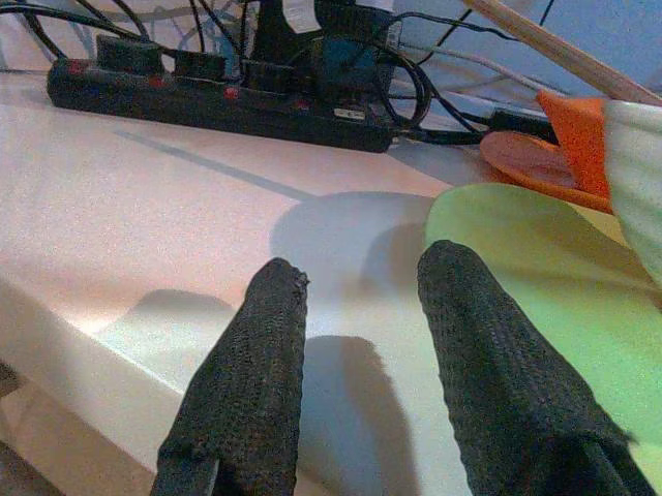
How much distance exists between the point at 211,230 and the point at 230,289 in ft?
0.14

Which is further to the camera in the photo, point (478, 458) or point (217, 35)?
point (217, 35)

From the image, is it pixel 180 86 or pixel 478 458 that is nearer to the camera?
pixel 478 458

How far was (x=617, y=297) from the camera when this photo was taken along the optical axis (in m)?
0.17

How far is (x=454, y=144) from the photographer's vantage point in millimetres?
416

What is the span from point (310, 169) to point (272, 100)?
0.10 metres

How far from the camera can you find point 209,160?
0.25 metres

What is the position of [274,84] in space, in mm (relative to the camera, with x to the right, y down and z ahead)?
(-46, -132, 329)

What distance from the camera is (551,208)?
0.768 ft

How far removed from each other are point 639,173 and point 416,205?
11.7 centimetres

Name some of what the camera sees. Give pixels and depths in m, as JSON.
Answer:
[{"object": "white counter", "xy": [134, 238], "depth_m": 0.158}]

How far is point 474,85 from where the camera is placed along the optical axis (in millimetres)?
527

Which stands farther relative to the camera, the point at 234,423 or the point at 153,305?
the point at 153,305

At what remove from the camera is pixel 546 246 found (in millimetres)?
200

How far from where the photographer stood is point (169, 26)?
1.612ft

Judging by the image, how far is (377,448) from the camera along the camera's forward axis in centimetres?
9.6

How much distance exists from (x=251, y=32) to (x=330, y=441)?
55.9 centimetres

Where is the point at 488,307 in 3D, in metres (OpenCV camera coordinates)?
(0.027, 0.010, 0.072)
